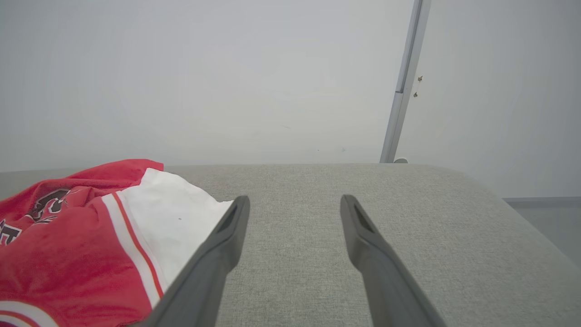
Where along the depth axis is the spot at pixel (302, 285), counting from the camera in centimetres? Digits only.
21.4
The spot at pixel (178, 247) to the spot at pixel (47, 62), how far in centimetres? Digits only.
55.4
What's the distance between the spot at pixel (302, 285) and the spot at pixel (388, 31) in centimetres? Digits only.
50.7
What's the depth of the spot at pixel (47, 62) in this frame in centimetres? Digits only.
45.3
